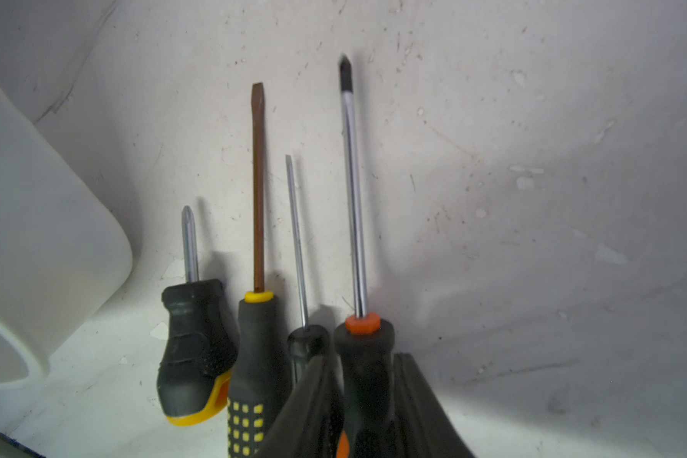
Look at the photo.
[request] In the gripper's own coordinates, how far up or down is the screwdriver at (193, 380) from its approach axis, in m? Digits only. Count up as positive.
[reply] -0.025
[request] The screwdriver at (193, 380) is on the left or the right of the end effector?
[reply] left
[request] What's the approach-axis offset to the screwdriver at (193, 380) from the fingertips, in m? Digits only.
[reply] 0.013
